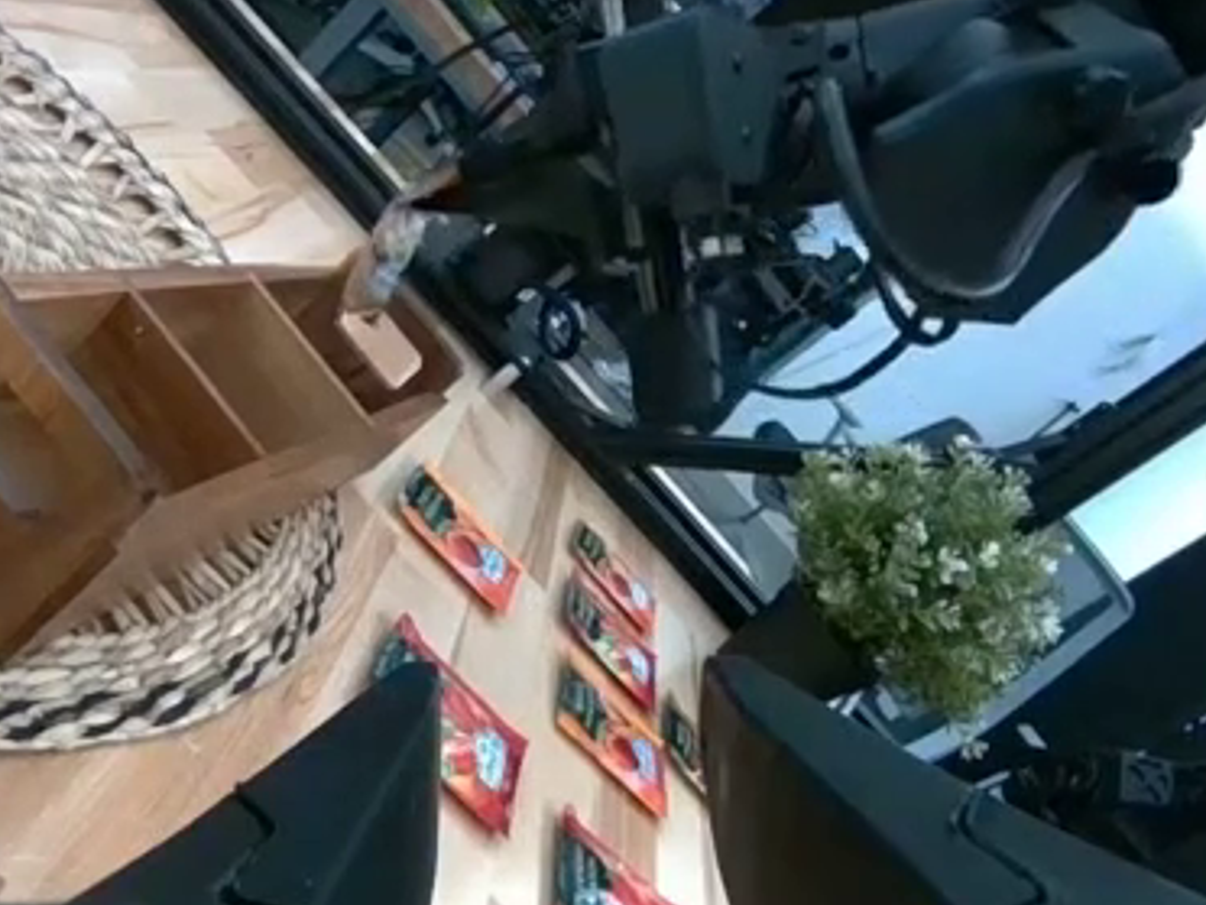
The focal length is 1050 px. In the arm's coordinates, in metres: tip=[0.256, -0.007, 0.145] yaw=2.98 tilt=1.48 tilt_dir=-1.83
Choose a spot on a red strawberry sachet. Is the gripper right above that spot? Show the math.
Red strawberry sachet: pixel (481, 741)
Spot straight below the gripper: below the image
Error right in the image: about 0.134 m
Error up in the image: about 0.234 m
Image right, in the arm's axes = (cos(yaw), sin(yaw)) = (cos(2.98), sin(2.98)) = (-0.987, 0.161)
Image up, in the arm's axes = (-sin(yaw), cos(yaw)) = (-0.161, -0.987)
Move = error right * image right + error up * image up = 0.134 * (-0.987, 0.161) + 0.234 * (-0.161, -0.987) = (-0.170, -0.209) m
Target = tip + move = (0.256, -0.007) + (-0.170, -0.209) = (0.086, -0.216) m
Length of the move = sqrt((-0.170)^2 + (-0.209)^2) = 0.269 m
Lined up (within 0.02 m)? 0.269 >= 0.02, so no
